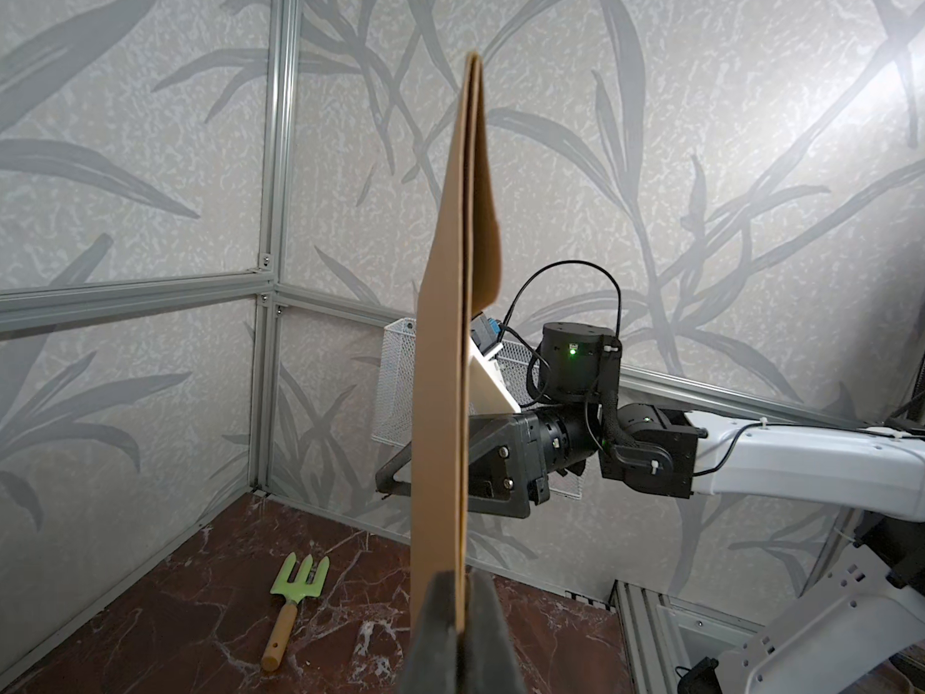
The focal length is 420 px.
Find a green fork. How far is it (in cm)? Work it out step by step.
Location: (299, 589)
Opposite edges: (261, 660), (312, 557)
Size in pixels = √((312 - 261)² + (660 - 557)²) = 115 px
Physical size ≈ 16.5 cm
Depth = focal length × physical size / size in pixels = 420 × 16.5 / 115 = 60.3 cm
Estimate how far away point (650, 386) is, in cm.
67.0
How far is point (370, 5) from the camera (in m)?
0.660
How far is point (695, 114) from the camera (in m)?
0.602
